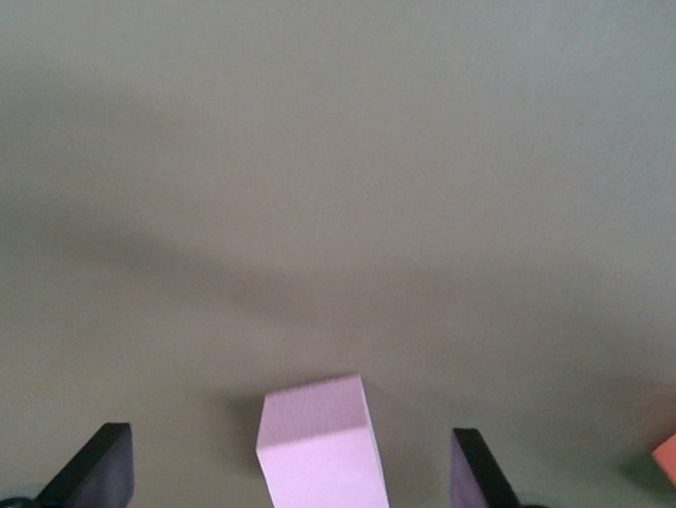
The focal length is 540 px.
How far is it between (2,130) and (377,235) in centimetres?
21.3

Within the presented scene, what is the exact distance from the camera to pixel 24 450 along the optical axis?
35.4 centimetres

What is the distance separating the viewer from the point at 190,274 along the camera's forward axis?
0.313 m

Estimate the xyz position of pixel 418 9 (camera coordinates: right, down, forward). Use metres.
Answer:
(0.040, -0.122, 0.267)

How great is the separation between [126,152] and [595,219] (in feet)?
0.859

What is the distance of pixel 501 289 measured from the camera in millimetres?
317

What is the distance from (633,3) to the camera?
26.7 cm

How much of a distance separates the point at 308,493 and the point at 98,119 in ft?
0.738

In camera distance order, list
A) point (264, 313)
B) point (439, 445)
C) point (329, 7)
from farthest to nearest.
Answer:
point (439, 445)
point (264, 313)
point (329, 7)

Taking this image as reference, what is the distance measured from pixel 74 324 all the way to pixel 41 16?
6.82 inches

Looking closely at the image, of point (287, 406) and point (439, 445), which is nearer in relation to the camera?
point (287, 406)

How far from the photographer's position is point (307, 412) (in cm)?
30.0

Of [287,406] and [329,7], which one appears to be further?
[287,406]

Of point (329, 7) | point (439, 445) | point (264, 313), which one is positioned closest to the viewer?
point (329, 7)

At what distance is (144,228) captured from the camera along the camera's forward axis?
0.305 meters

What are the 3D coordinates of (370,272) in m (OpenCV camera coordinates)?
(0.018, 0.011, 0.313)

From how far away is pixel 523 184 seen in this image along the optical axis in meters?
0.296

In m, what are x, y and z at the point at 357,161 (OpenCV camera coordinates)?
(0.010, -0.050, 0.292)

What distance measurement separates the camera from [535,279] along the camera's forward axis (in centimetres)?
31.5

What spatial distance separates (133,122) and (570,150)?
0.235 m

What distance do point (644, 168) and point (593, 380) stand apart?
5.18 inches

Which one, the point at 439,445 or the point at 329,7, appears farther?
the point at 439,445

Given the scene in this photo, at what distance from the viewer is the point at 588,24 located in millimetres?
270
